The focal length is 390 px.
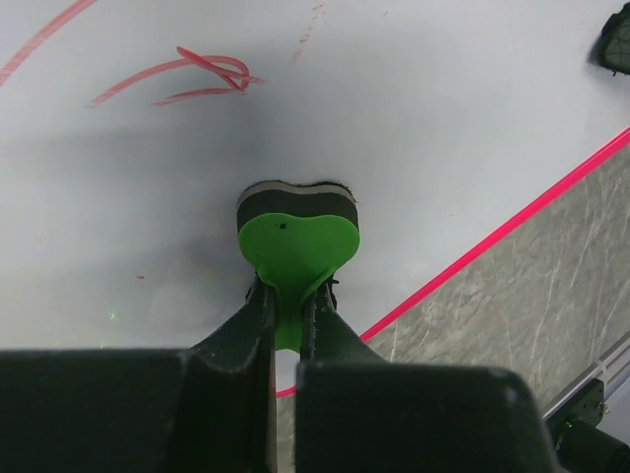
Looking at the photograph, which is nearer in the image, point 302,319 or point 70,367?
point 70,367

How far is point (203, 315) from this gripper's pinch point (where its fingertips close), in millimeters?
40

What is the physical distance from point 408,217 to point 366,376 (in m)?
0.12

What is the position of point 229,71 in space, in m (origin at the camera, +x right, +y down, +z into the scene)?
(-0.021, -0.042, 0.097)

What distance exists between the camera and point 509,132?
0.13 meters

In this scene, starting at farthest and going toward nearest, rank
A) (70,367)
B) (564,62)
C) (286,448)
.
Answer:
(564,62), (286,448), (70,367)

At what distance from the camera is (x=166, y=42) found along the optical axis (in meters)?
0.09

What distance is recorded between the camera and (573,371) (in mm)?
499

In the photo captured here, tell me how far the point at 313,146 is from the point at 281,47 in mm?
29

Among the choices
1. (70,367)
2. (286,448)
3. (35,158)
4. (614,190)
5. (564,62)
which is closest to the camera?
(70,367)

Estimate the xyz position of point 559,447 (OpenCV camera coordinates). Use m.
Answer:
(0.303, 0.257, 0.469)

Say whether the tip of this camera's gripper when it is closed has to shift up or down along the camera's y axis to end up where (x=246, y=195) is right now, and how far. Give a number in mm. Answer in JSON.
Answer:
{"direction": "up", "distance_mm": 31}

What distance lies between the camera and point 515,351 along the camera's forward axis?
0.42 meters

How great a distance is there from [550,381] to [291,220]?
50.2 cm

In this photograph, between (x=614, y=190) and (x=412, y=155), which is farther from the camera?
(x=614, y=190)

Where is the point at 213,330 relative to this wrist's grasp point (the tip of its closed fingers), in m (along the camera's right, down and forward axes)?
(-0.035, 0.020, 0.009)

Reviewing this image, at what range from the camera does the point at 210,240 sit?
12.9cm

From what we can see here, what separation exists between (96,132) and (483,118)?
0.11 meters

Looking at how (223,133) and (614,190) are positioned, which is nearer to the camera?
(223,133)

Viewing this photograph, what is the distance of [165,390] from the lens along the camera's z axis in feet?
0.11

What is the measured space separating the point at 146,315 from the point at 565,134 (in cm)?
16.6

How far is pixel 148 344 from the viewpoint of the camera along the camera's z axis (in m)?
0.15

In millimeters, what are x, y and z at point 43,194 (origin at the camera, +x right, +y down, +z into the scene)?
(-72, -12, 102)

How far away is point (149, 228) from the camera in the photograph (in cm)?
12.1

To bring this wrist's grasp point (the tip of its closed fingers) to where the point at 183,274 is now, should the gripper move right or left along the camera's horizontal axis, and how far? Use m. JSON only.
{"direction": "left", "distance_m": 0.040}

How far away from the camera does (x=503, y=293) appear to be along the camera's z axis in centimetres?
38.8
